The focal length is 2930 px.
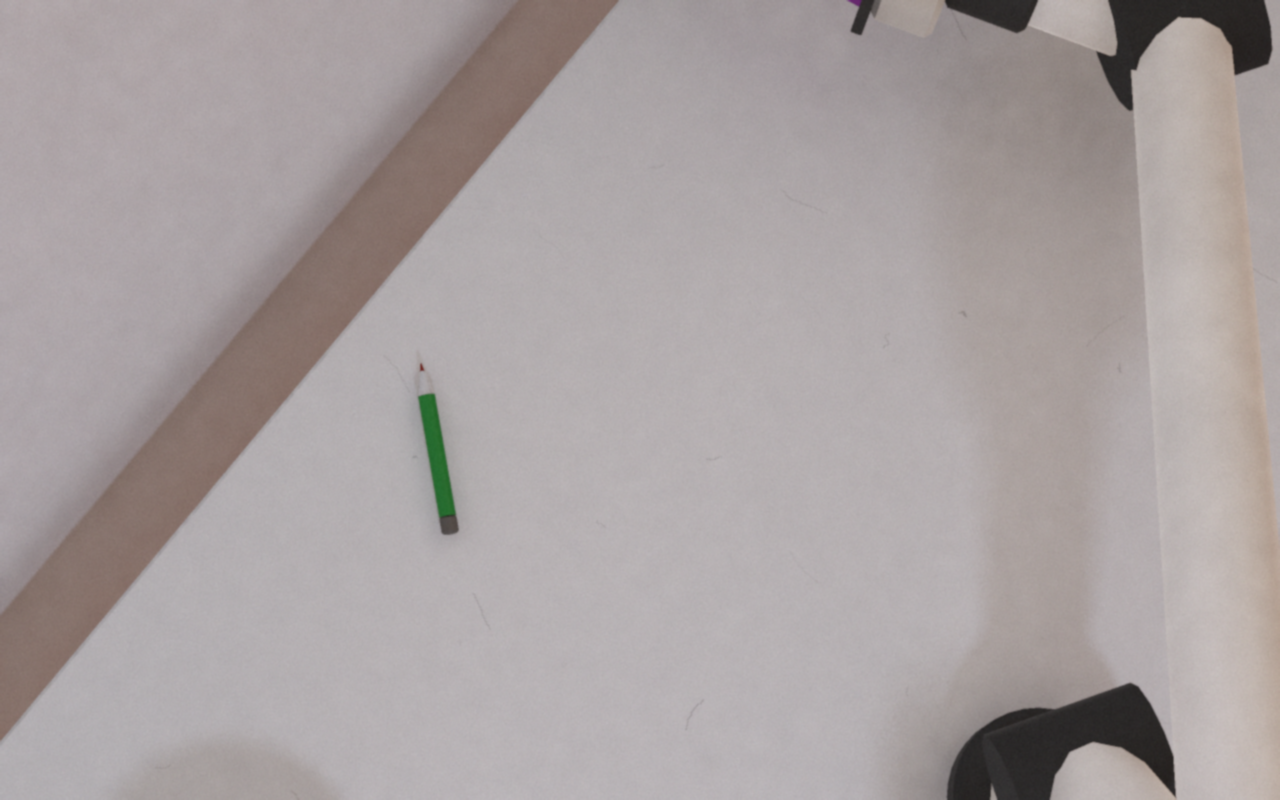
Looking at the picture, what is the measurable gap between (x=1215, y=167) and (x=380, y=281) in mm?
570

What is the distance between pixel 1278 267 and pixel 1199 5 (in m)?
0.16

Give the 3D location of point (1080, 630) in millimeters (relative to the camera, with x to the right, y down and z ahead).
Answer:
(220, 115, 1465)

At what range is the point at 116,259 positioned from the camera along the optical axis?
49.78 inches

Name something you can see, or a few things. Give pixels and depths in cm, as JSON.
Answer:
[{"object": "pen", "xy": [437, 456], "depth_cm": 146.9}]

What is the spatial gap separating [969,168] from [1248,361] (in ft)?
0.91

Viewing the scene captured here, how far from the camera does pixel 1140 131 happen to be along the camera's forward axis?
138.2 centimetres

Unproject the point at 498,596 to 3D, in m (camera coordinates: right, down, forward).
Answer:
(-0.071, 0.098, 1.465)

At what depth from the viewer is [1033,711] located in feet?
4.67

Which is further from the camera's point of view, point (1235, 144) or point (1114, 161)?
point (1114, 161)

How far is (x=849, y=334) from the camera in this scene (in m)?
1.49

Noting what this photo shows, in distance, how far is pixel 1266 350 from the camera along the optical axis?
1492 mm

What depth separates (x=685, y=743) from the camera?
1.45m

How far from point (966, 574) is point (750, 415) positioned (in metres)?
0.14

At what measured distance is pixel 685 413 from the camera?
148.3cm

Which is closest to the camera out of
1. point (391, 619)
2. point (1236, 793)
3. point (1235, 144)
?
point (1236, 793)

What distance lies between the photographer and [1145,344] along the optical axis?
149.2 cm

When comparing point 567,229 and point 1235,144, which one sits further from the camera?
point 567,229
